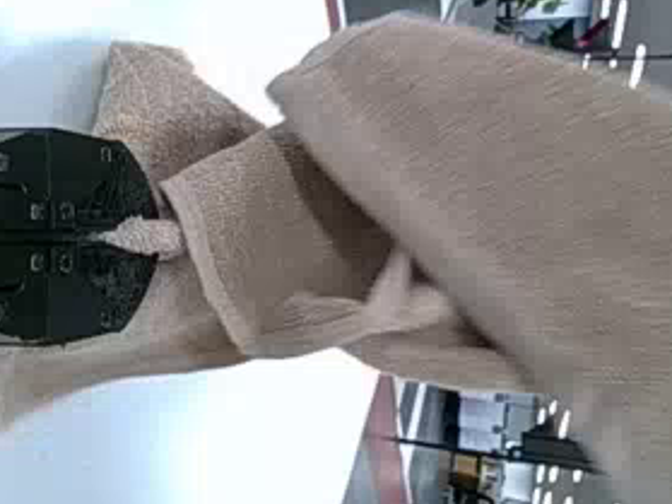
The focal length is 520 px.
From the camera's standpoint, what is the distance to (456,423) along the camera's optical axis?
9277 mm

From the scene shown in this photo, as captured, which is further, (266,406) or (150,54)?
(266,406)

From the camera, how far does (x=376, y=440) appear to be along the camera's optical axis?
4.672 meters

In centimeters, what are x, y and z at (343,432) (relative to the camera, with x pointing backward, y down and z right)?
(-70.1, 24.0, 0.9)

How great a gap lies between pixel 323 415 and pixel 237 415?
0.226 metres

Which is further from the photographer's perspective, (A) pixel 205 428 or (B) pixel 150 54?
(A) pixel 205 428

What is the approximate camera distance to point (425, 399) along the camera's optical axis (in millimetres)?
7014

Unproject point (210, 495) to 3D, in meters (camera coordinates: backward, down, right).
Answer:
(-0.391, 0.181, -0.093)

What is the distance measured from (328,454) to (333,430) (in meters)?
0.029

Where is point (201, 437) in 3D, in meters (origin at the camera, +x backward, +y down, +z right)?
(-0.371, 0.131, -0.095)

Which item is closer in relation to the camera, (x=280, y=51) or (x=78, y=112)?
(x=78, y=112)

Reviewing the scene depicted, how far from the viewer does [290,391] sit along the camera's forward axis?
1.692ft

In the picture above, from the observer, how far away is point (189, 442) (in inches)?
14.03

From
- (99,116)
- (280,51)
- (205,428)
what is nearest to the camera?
(99,116)

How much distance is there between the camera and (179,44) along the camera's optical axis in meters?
0.308

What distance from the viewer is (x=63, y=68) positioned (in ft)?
0.760

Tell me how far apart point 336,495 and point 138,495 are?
43.7cm

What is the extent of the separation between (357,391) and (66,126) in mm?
595

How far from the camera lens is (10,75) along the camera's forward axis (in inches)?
8.24

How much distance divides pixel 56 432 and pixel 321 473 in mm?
435

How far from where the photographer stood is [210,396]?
1.232 feet

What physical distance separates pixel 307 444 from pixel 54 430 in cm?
36.8

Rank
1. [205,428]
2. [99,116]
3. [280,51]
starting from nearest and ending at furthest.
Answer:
[99,116]
[205,428]
[280,51]
